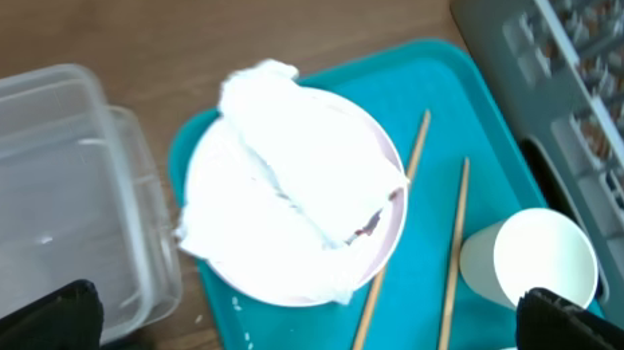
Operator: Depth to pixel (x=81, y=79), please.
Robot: 11.6 in.
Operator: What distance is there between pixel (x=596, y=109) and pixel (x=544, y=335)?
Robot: 11.6 in.
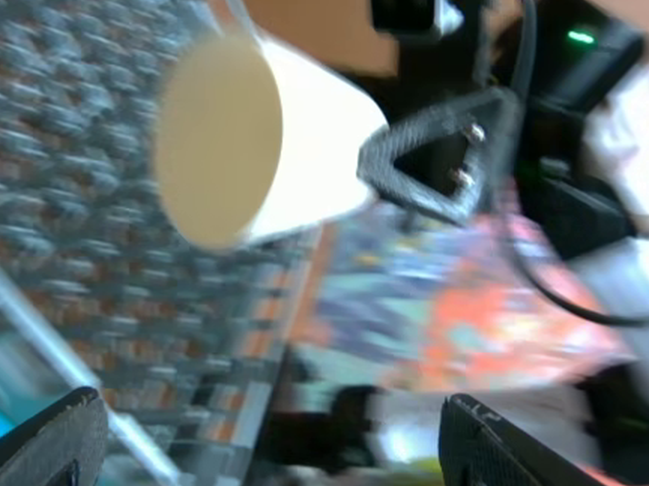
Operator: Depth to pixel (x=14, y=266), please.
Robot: 13.4 in.
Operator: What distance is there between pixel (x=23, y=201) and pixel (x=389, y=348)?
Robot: 40.8 in.
